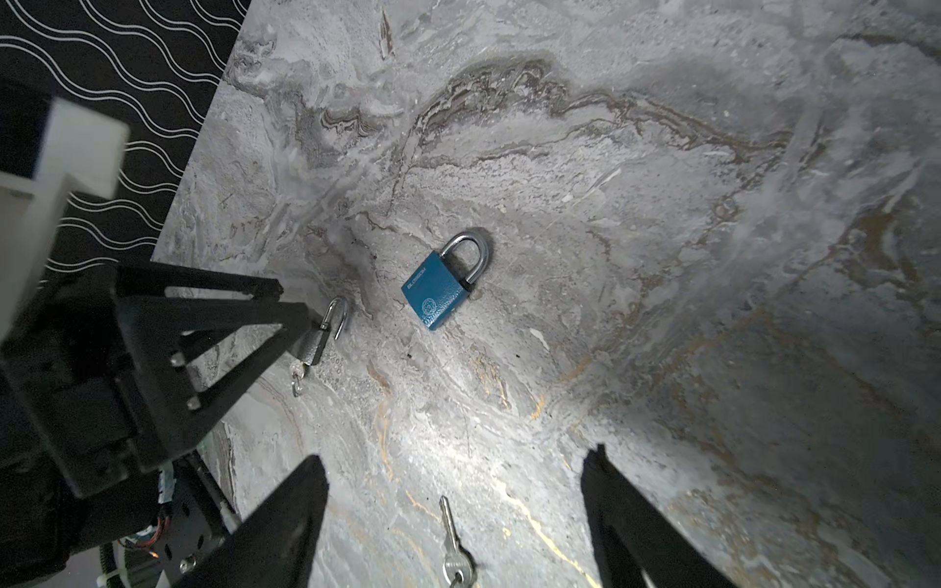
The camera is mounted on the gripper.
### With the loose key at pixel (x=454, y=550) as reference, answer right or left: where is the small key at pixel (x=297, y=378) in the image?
left

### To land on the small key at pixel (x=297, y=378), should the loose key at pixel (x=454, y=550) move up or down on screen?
up

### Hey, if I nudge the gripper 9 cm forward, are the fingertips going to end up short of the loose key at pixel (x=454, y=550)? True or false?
False.

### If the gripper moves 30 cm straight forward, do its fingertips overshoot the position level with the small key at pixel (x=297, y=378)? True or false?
True.

